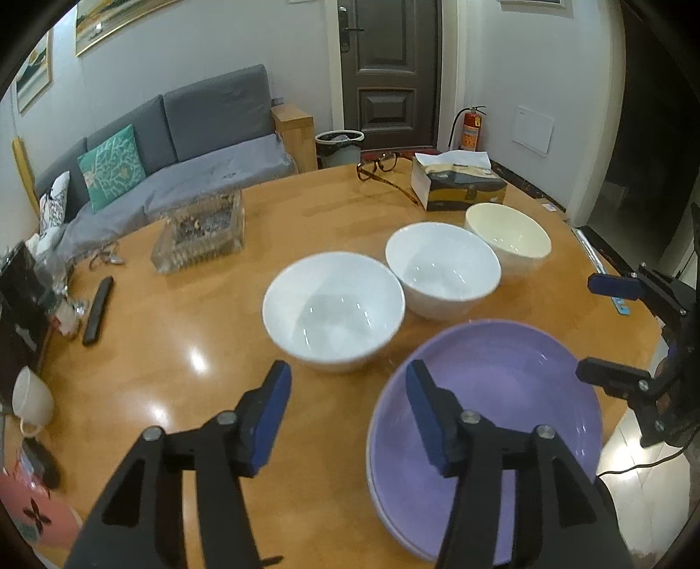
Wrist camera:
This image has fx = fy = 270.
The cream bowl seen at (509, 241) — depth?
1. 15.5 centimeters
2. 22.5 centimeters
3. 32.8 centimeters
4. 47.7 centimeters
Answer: 3
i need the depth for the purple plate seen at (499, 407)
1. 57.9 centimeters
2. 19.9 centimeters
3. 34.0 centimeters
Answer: 2
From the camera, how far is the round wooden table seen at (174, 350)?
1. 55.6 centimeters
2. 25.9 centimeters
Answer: 2
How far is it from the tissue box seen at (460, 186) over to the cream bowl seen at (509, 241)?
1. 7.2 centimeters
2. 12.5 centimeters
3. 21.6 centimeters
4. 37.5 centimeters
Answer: 2
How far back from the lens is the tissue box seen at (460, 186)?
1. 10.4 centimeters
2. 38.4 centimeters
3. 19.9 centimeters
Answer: 2
